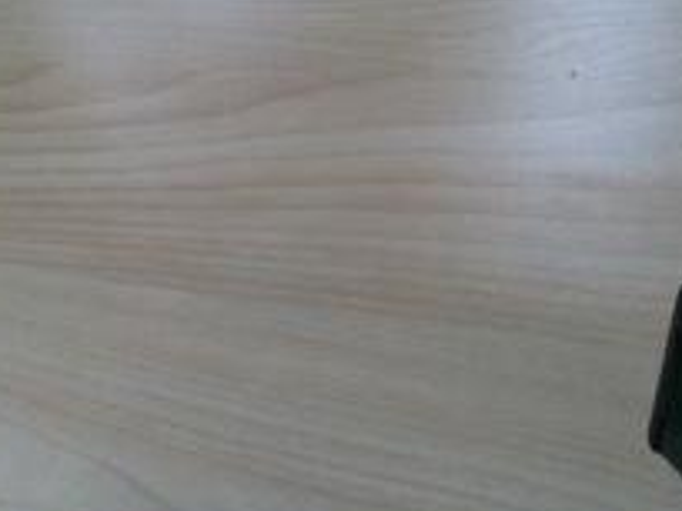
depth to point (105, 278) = 16.3cm
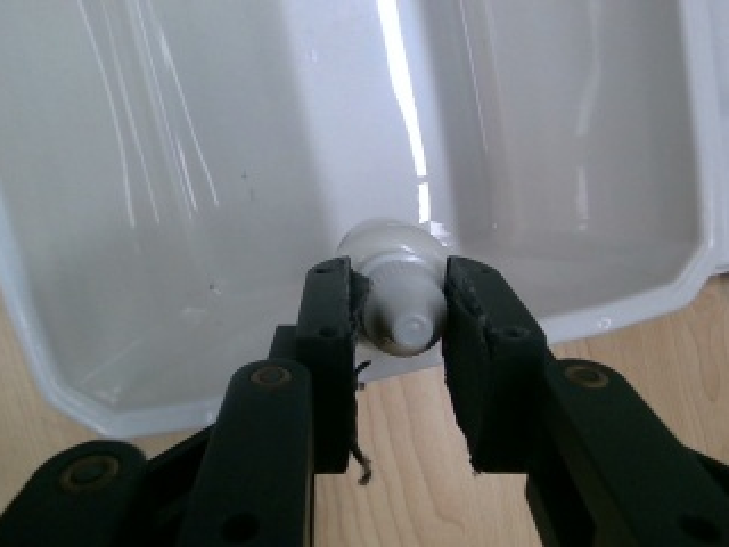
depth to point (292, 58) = 23.4cm
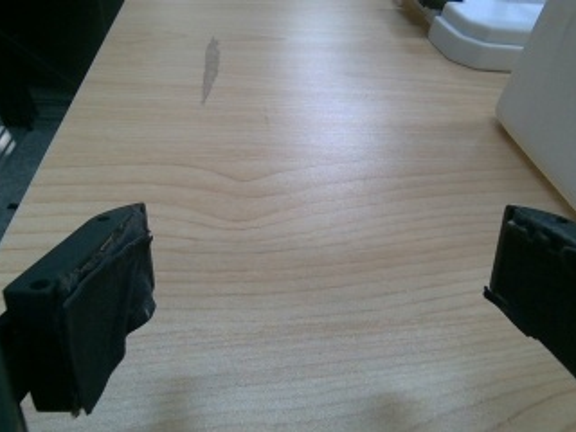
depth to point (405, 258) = 15.6cm
